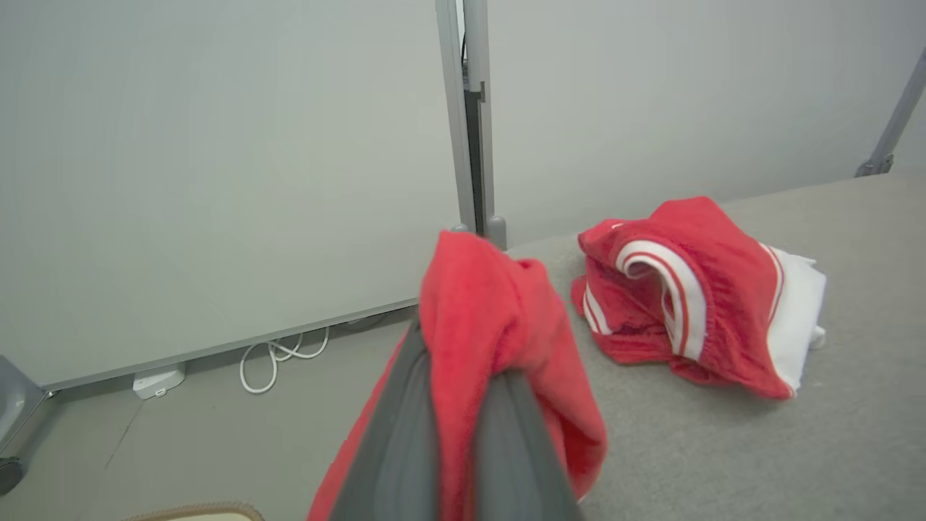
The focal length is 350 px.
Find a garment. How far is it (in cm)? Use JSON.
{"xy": [696, 299], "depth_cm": 21.4}
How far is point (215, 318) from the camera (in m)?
0.708
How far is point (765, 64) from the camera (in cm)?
68.2
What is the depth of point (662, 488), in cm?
20.1
